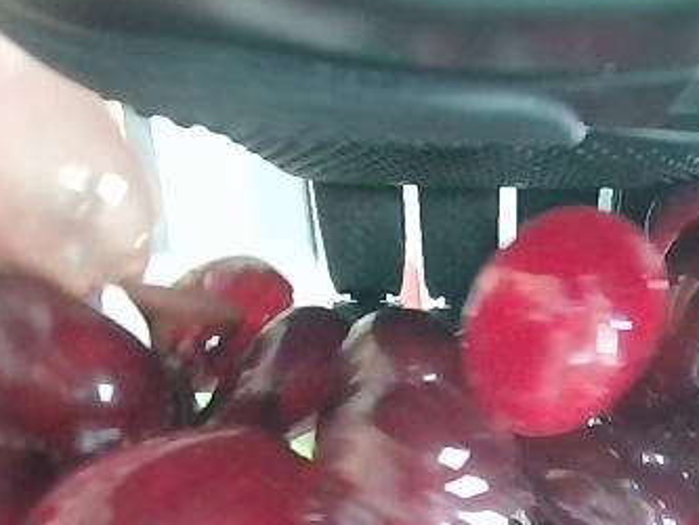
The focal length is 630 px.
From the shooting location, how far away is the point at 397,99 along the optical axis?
2.15 inches

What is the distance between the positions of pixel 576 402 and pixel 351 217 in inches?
2.31

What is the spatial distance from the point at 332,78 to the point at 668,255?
0.047m

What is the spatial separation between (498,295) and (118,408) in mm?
41

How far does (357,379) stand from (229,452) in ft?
0.049

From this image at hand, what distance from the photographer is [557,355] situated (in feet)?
0.200

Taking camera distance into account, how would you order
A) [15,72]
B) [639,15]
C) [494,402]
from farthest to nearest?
[15,72] → [494,402] → [639,15]

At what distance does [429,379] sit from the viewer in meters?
0.066

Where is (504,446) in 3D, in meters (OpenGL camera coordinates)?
(0.016, -0.019, -0.063)

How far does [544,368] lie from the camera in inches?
2.41

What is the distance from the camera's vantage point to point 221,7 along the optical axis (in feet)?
0.159

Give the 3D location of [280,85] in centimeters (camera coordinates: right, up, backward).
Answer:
(-0.5, 1.3, -5.5)

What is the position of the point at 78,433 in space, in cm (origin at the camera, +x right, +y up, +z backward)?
(-2.7, -1.8, -7.0)

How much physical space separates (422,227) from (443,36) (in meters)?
0.060

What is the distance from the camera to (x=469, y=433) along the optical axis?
0.062 meters

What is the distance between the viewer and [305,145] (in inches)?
2.91

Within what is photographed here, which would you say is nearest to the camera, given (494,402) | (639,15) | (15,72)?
(639,15)

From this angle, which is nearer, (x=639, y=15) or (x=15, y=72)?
(x=639, y=15)

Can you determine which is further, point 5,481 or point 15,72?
point 15,72

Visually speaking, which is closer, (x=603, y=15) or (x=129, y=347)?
(x=603, y=15)

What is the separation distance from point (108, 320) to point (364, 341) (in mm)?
27

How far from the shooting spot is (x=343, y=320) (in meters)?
0.084

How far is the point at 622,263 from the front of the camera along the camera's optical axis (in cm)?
6.4
